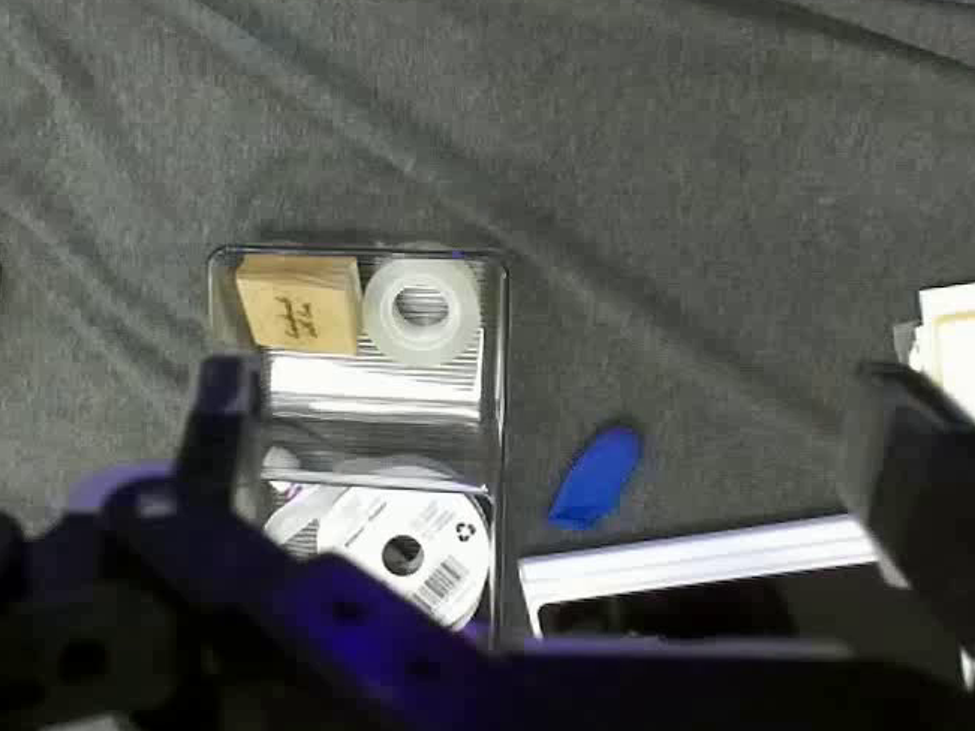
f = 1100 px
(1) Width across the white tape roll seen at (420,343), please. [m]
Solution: It measures about 0.05 m.
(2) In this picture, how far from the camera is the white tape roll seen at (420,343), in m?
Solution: Somewhere near 0.51 m.
